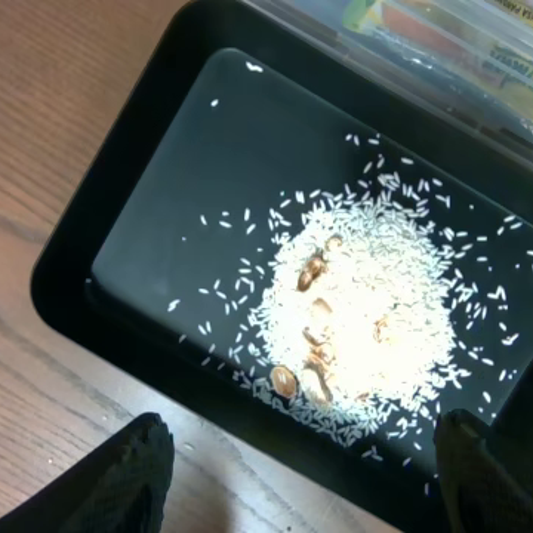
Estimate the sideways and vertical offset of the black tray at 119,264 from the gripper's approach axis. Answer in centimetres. 10 cm left; 5 cm down
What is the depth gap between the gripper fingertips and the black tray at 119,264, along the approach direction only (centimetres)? 18 cm
